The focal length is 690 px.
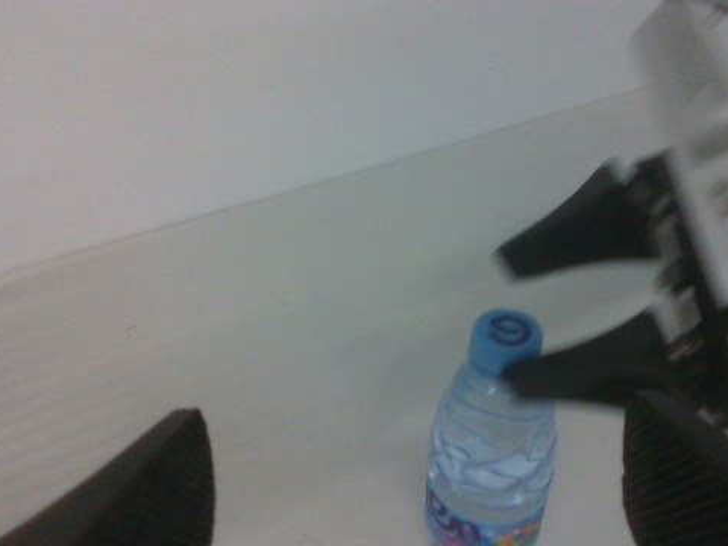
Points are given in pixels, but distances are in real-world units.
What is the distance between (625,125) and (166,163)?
1.652 feet

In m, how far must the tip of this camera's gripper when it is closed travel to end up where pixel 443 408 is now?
0.23

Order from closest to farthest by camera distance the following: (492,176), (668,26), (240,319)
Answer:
(668,26) → (240,319) → (492,176)

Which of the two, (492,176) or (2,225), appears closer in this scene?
(2,225)

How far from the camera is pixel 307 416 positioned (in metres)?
0.48

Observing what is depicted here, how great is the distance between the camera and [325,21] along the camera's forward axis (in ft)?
2.00

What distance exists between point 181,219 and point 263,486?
30.9 cm

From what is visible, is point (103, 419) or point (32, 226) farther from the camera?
point (32, 226)

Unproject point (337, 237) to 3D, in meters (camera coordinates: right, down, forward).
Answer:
(-0.025, -0.033, 0.646)

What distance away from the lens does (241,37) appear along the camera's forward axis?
585 millimetres

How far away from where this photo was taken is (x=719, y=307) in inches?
9.91

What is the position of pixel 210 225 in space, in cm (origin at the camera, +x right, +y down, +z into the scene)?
(-14.8, -4.6, 67.2)

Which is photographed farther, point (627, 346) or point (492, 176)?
point (492, 176)

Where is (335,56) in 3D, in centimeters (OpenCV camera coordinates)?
(-2.5, -19.8, 63.2)

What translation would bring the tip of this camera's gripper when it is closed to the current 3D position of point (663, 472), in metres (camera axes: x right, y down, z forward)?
(0.034, -0.001, -0.018)

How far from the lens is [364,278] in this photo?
597 mm

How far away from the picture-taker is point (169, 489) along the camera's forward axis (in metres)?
0.10

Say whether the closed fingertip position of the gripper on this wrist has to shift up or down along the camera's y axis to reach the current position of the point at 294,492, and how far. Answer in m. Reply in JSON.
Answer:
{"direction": "down", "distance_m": 0.107}

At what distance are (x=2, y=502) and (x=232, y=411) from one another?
149 millimetres

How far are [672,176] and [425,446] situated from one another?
253mm

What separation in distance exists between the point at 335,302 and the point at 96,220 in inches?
9.09

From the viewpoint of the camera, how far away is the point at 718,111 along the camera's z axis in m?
0.21

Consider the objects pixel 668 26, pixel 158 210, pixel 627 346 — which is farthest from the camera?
pixel 158 210

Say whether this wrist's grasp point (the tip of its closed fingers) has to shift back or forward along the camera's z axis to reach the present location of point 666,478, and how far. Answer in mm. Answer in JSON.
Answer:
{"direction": "back", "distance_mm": 19}

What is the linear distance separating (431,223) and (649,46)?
0.42 meters

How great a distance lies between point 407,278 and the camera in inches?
23.34

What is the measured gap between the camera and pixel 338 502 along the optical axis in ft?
1.40
